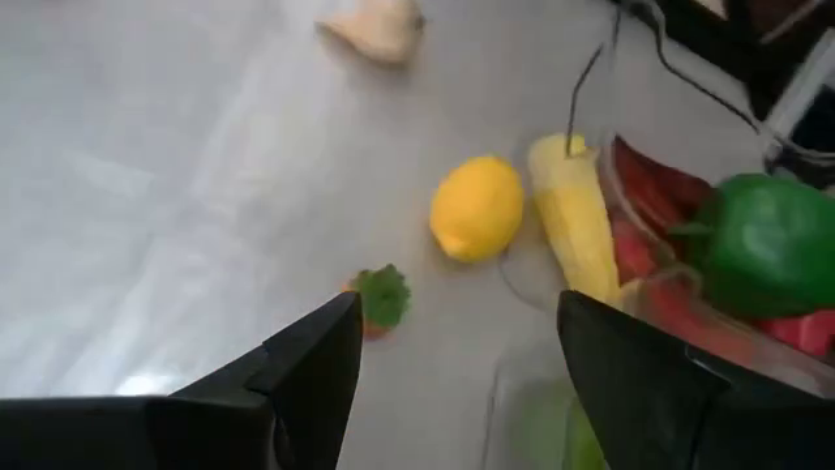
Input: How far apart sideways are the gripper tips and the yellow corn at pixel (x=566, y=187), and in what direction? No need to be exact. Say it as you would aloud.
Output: Right: eighty millimetres
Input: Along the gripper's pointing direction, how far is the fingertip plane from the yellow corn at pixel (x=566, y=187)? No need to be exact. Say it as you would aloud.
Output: One hundred sixty-three millimetres
